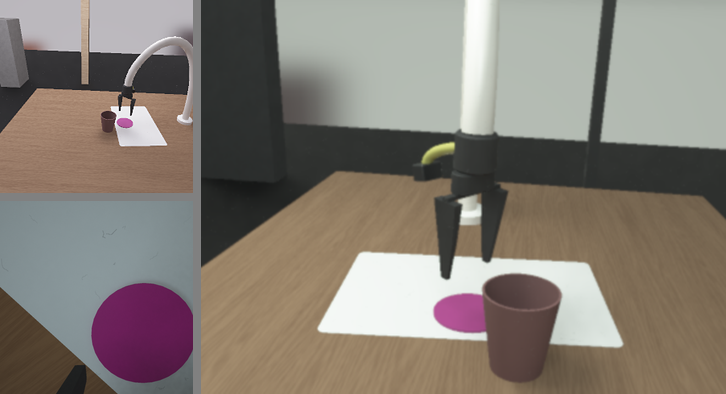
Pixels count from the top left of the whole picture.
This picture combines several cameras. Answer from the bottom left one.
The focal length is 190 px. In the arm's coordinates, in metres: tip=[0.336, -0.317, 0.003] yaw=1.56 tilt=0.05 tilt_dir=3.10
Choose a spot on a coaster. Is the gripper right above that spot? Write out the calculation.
Coaster: pixel (143, 333)
Going straight down, the gripper lands at: (136, 333)
Gap right in the picture ≈ 0.007 m
Gap up in the picture ≈ 0.001 m
Picture right, in the arm's axes = (cos(yaw), sin(yaw)) = (cos(1.56), sin(1.56)) = (0.011, 1.000)
Picture up, in the arm's axes = (-sin(yaw), cos(yaw)) = (-1.000, 0.011)
Move = gap right * picture right + gap up * picture up = 0.007 * (0.011, 1.000) + 0.001 * (-1.000, 0.011) = (-0.001, 0.007) m
Target = tip + move = (0.336, -0.317) + (-0.001, 0.007) = (0.335, -0.310) m
Length of the move = sqrt((-0.001)^2 + 0.007^2) = 0.007 m
Lined up (within 0.02 m)? 0.007 < 0.02, so yes
